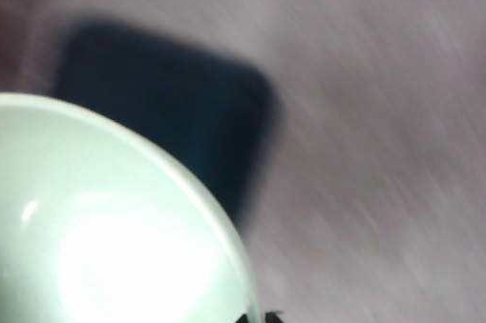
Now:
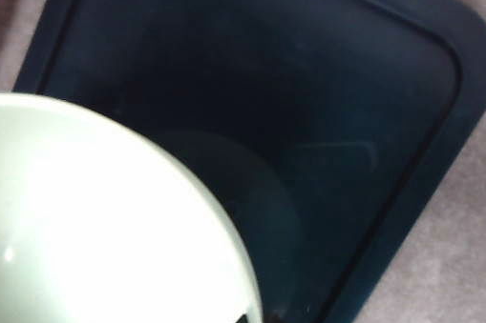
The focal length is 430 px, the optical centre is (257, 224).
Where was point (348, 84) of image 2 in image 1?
[203, 120]
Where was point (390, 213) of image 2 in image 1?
[235, 184]
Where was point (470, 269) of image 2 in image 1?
[285, 209]
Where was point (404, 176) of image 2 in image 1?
[239, 163]
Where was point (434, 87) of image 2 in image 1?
[245, 115]
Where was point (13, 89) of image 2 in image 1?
hidden
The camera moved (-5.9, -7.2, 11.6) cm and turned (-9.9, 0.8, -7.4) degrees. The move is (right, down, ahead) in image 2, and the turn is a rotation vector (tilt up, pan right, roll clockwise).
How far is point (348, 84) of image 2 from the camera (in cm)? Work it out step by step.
Match in image 1: (203, 120)
Lens distortion: small
Corrected for the turn = (203, 120) rotated by (9.9, -0.8, 7.4) degrees = (213, 30)
Disparity in x = 213 − 348 = -135 px
Pixels from centre = 213 − 257 = -44 px
Depth = (focal length × move right − pixels from centre × move ahead) ÷ disparity = (430 × (-5.9) − (-44) × 11.6) ÷ (-135) = (-2537 − (-510.4)) ÷ (-135) = -2026.6 ÷ (-135) = 15.0 cm
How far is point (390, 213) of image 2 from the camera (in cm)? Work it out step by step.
Match in image 1: (235, 184)
Lens distortion: small
Corrected for the turn = (235, 184) rotated by (9.9, -0.8, 7.4) degrees = (239, 104)
Disparity in x = 239 − 390 = -151 px
Pixels from centre = 239 − 257 = -18 px
Depth = (focal length × move right − pixels from centre × move ahead) ÷ disparity = (430 × (-5.9) − (-18) × 11.6) ÷ (-151) = (-2537 − (-208.8)) ÷ (-151) = -2328.2 ÷ (-151) = 15.4 cm
